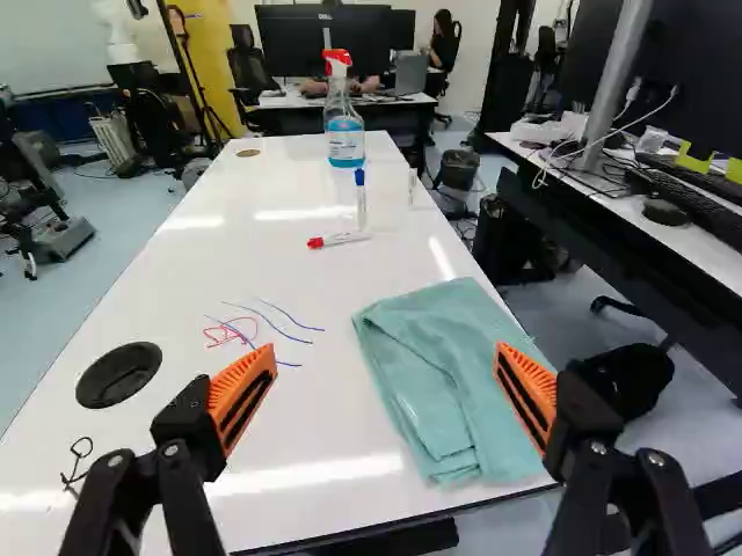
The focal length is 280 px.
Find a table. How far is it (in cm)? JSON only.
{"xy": [313, 428], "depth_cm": 28.2}
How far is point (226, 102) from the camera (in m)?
3.304
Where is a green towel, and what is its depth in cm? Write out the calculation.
Pixel: (448, 377)
Edges: (426, 287), (511, 481)
Apparent size = √((511 - 426)² + (481 - 287)²) = 212 px
Actual size ≈ 23.9 cm
Depth = focal length · actual size / apparent size = 280 · 23.9 / 212 = 31.6 cm
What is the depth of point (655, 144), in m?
0.789
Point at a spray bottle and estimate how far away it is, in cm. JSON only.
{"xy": [344, 134], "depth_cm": 76.1}
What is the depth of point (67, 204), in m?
2.465
